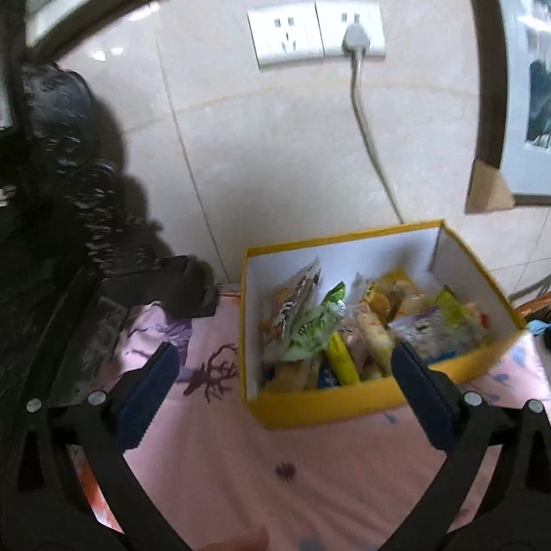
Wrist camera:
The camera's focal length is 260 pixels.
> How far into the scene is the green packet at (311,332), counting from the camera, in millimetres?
293 mm.
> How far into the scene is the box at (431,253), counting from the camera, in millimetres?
389 mm.
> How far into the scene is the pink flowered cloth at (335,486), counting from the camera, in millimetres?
217 mm.
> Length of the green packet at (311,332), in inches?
4.5 in.
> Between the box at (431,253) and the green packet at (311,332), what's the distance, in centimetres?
25.7 cm.
